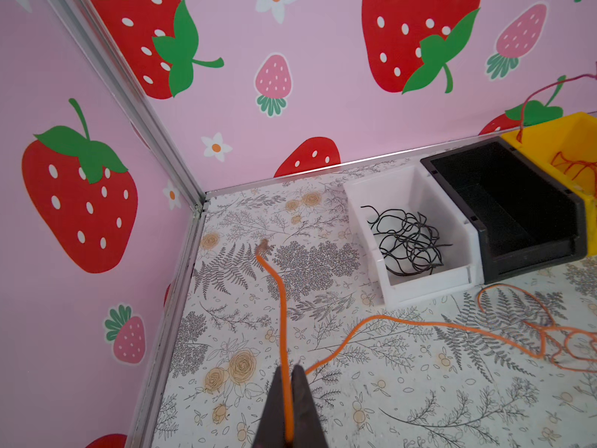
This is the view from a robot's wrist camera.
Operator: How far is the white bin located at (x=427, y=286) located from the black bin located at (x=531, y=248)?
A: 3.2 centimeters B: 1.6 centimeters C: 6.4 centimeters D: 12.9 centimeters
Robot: D
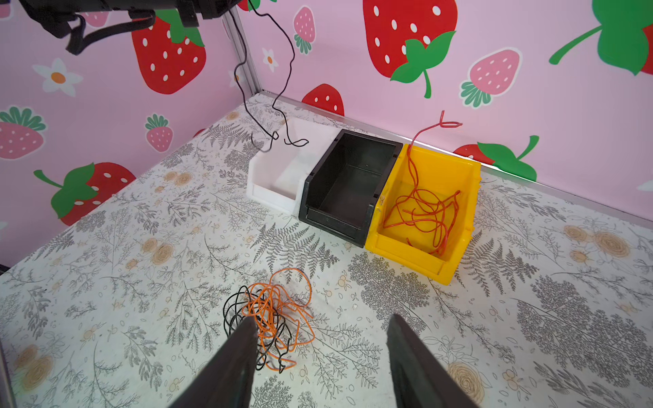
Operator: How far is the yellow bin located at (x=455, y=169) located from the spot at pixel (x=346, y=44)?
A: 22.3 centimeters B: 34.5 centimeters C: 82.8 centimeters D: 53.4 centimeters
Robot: B
